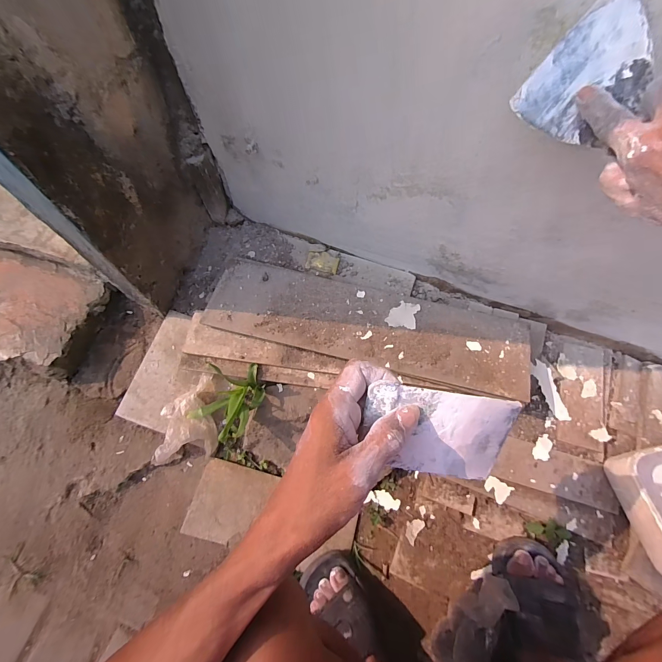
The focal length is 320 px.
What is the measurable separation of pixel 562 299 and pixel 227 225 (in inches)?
26.92

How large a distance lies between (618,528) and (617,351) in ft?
1.047

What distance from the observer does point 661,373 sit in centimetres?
60.4

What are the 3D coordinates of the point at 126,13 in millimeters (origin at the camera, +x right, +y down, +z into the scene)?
(-257, -400, 401)

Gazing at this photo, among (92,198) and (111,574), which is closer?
(92,198)

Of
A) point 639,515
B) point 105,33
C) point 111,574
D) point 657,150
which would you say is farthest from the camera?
point 111,574

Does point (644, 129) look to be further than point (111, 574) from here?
No

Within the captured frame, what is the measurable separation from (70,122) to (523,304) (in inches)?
29.47

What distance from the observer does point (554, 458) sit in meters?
0.564

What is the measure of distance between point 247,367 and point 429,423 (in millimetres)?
433

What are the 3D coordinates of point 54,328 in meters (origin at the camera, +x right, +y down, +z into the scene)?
(-0.529, -0.005, 0.610)

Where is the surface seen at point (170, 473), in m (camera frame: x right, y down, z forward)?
(-0.316, 0.281, 0.627)

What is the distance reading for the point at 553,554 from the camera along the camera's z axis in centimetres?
54.2

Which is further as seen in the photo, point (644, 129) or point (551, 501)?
point (551, 501)

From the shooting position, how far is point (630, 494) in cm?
49.9

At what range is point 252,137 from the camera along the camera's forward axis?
51.5cm

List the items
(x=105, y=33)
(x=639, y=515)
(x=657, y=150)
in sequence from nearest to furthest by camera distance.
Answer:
(x=657, y=150) → (x=105, y=33) → (x=639, y=515)

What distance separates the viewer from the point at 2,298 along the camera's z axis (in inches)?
25.39

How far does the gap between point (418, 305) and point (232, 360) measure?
36.6 cm

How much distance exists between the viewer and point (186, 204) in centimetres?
62.6

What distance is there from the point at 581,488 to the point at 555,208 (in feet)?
1.557

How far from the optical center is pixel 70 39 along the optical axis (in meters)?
0.356

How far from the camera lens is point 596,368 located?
0.622 metres
